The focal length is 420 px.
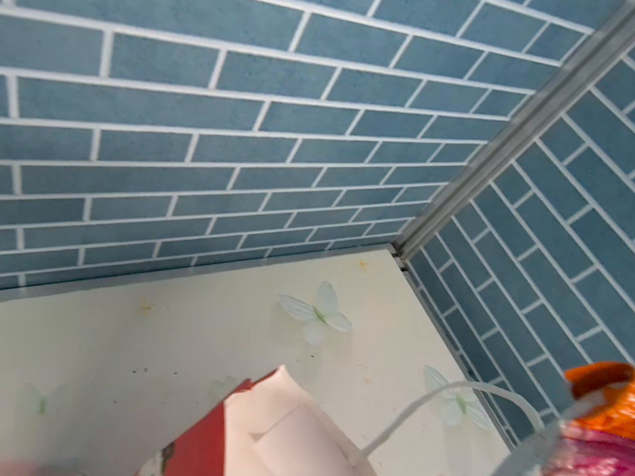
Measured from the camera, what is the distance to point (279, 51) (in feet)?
1.224

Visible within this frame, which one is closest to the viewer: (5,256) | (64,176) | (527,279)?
(64,176)

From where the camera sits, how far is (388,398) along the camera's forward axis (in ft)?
1.959

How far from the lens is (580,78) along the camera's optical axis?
2.039 feet

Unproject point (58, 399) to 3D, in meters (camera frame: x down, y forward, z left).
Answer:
(0.153, 0.381, 0.262)

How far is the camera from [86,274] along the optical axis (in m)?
0.484

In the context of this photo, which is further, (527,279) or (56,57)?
(527,279)

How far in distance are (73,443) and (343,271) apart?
45.2 centimetres

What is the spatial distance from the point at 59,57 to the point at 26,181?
12.3 cm

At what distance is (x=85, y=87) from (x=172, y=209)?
180 millimetres

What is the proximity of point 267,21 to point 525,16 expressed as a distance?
12.06 inches

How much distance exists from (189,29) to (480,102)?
415mm

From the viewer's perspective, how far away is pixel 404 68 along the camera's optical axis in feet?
1.548

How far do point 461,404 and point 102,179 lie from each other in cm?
57.4

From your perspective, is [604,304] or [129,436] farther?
[604,304]

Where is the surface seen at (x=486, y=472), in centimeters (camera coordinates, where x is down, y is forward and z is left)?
(29.8, 61.0, -22.1)

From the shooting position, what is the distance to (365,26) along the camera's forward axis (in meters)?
0.400

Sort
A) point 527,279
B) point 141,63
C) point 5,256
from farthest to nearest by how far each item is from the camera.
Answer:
point 527,279 → point 5,256 → point 141,63

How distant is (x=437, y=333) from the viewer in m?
0.725

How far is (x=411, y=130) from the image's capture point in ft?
1.888

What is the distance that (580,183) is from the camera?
0.643 meters

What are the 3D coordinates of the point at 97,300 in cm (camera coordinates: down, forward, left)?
(7.0, 46.1, 26.3)

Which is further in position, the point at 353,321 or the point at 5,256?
the point at 353,321
